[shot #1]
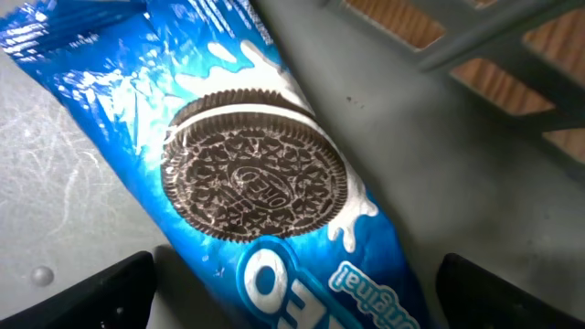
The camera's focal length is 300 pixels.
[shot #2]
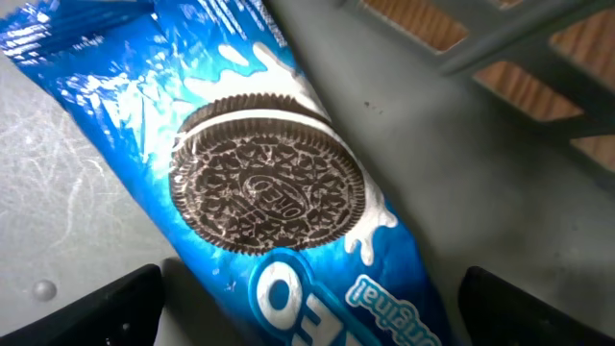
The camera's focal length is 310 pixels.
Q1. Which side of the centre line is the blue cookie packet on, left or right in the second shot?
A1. left

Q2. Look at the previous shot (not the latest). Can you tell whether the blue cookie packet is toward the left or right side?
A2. left

